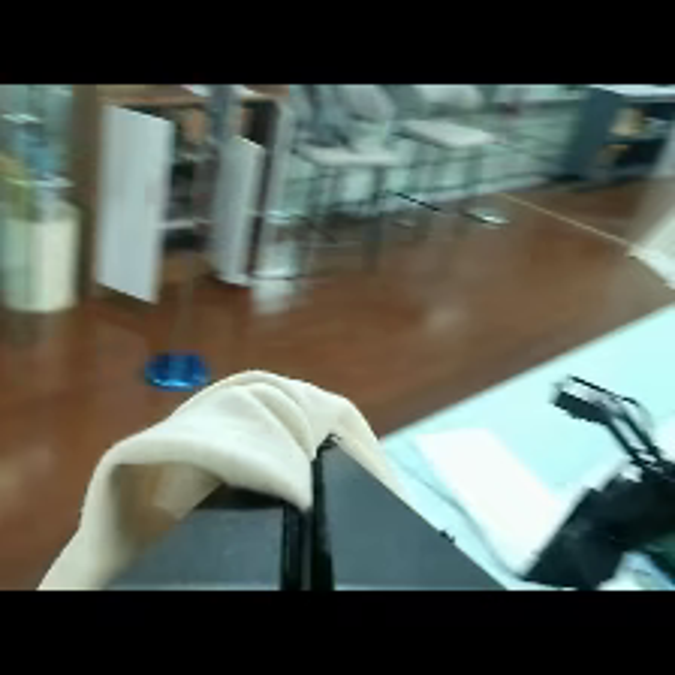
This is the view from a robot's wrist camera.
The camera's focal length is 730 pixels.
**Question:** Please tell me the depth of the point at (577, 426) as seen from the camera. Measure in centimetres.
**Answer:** about 135.4 centimetres

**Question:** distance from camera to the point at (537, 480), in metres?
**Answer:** about 1.199 metres

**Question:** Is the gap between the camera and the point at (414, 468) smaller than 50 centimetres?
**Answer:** no

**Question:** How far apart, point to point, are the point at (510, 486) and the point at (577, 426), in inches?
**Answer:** about 10.3 inches

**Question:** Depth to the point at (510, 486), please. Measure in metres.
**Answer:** about 1.173 metres

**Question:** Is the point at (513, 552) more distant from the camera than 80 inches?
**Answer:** no

